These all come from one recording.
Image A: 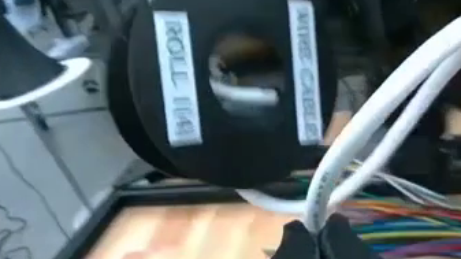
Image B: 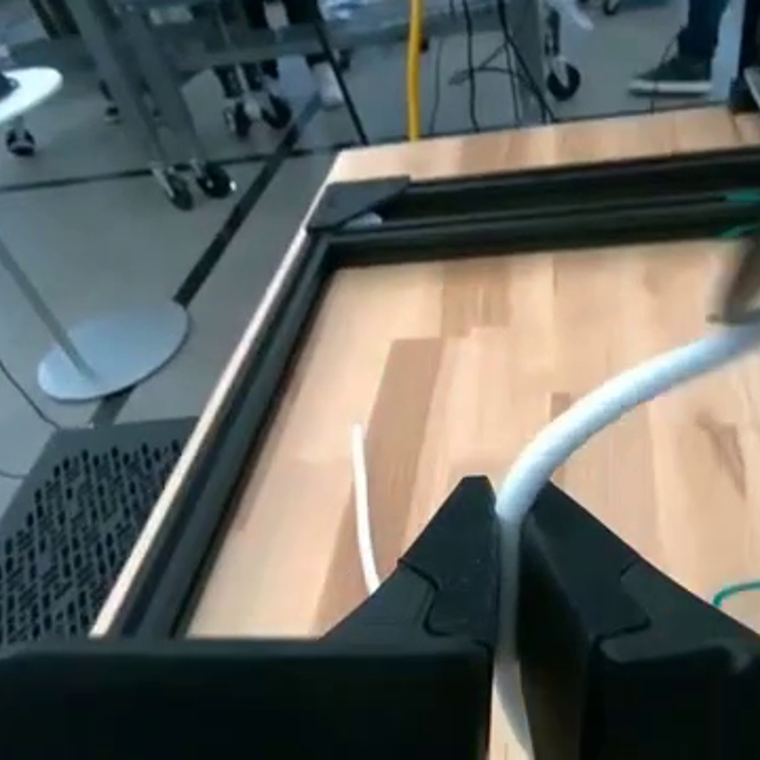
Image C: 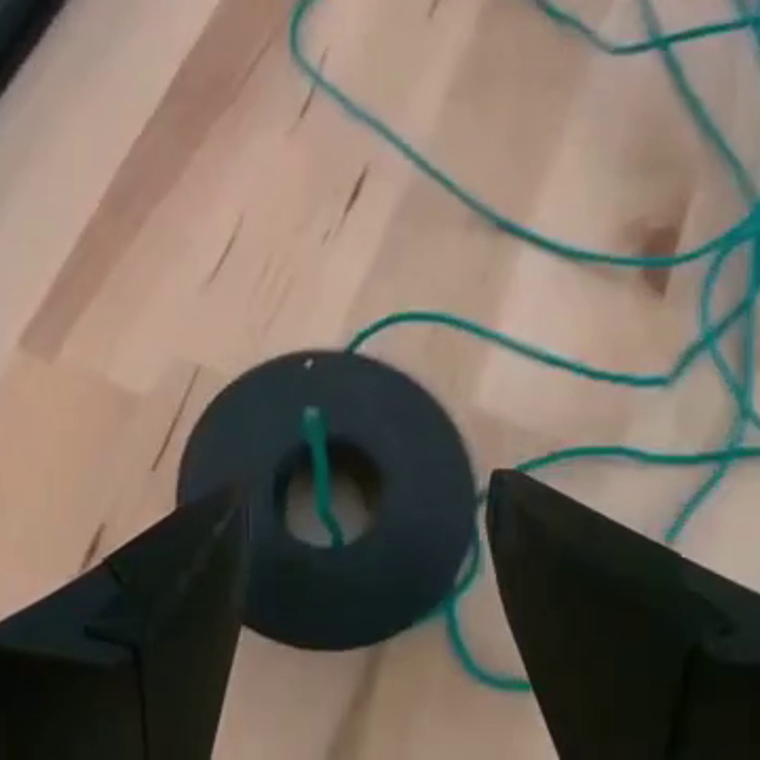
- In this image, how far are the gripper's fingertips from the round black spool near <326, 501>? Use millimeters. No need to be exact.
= 49
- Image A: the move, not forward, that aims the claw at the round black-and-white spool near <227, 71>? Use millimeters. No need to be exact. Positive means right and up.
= [-26, +36]
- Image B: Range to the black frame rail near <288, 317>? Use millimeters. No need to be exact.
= 380
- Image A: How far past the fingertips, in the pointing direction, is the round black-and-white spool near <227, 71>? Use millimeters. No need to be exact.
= 42
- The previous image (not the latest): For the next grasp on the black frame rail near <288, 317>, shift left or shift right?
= left
